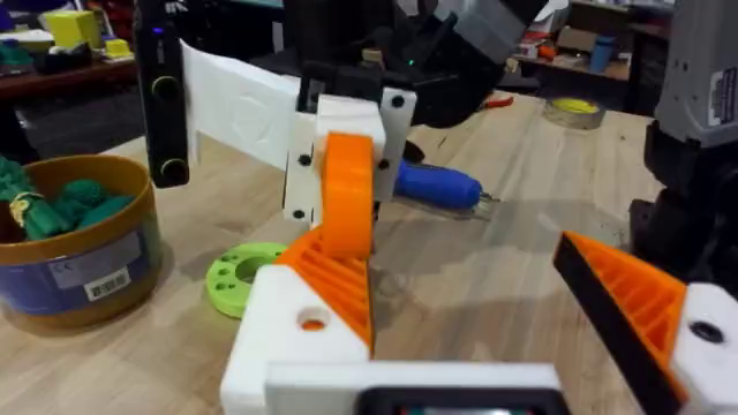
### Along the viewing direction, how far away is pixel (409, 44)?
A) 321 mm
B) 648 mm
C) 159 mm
A

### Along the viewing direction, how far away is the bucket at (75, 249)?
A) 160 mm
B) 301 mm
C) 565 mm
B

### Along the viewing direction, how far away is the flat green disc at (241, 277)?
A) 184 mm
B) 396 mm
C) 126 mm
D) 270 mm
B

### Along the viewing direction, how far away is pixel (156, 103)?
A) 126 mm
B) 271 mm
B

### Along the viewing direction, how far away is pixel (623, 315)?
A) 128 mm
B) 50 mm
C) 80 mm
A

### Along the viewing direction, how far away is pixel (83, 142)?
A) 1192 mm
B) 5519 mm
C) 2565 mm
C

